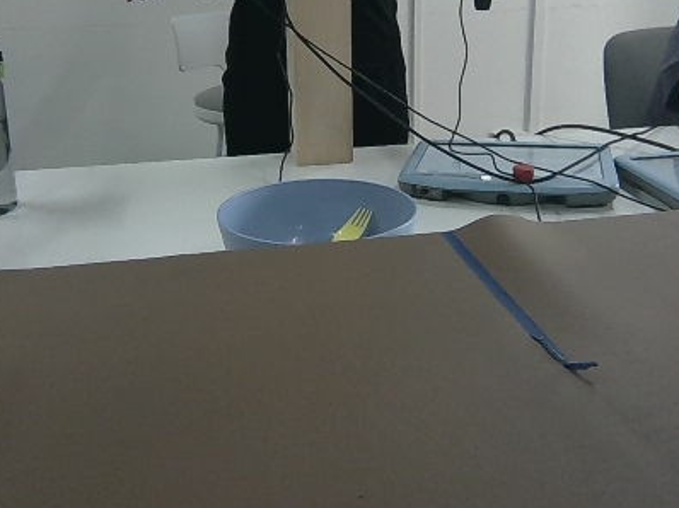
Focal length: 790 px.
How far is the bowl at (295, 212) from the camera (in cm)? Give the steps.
True size ≈ 19.5 cm
Edges: (219, 219), (412, 202)
Apparent size = √((412 − 219)² + (219 − 202)²) = 194 px
Distance = focal length × true size / apparent size = 790 × 19.5 / 194 = 79.4 cm
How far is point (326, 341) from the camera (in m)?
0.509
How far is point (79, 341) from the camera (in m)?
0.515
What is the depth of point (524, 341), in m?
0.504
